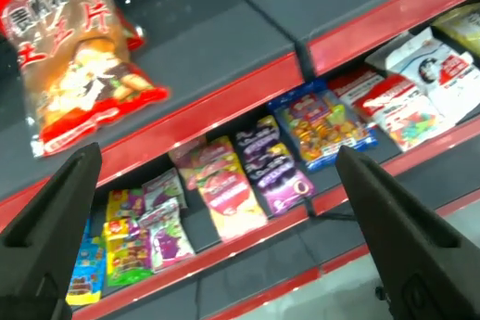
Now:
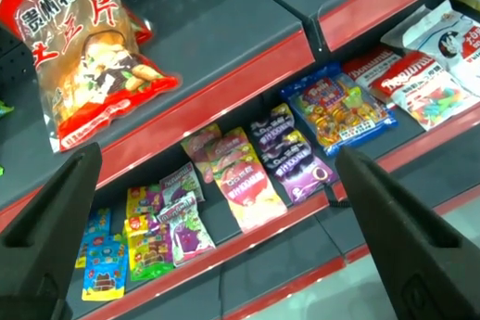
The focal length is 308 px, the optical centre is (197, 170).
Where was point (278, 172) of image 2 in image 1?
[261, 184]
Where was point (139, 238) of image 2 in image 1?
[118, 242]
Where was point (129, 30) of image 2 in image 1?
[120, 37]
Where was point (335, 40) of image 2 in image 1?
[324, 64]
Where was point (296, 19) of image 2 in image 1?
[288, 41]
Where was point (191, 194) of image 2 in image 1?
[173, 200]
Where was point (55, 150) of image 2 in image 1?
[37, 155]
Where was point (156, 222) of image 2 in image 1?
[136, 226]
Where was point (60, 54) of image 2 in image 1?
[48, 56]
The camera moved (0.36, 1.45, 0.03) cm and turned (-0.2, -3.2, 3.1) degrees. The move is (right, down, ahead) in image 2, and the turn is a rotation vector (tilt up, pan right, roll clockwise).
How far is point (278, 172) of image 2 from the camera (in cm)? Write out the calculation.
Match in image 1: (261, 184)
Lens distortion: small
With the camera's turn undone = (261, 184) rotated by (0.2, 3.2, -3.1) degrees = (280, 179)
Shift in y = 179 - 172 = 7 px, too small to triangulate
Depth ~ 70.7 cm
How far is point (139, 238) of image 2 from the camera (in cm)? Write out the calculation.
Match in image 1: (118, 242)
Lens distortion: small
With the camera's turn undone = (118, 242) rotated by (0.2, 3.2, -3.1) degrees = (140, 244)
Shift in y = 244 - 238 = 6 px, too small to triangulate
Depth ~ 76.0 cm
